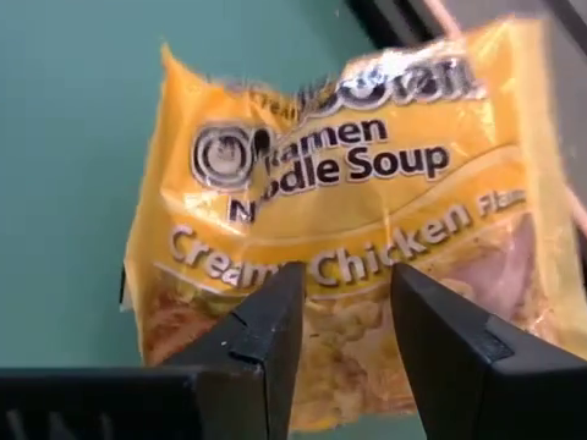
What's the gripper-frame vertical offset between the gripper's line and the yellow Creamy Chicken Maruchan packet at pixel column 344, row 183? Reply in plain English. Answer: 27 mm up in the wrist view.
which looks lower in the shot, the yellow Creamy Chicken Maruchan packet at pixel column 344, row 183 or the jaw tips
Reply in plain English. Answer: The jaw tips are lower in the shot.
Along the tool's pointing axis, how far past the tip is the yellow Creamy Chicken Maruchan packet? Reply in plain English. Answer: Around 6 mm to go.
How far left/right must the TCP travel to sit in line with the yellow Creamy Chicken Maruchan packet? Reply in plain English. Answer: For the yellow Creamy Chicken Maruchan packet: 4 mm left.
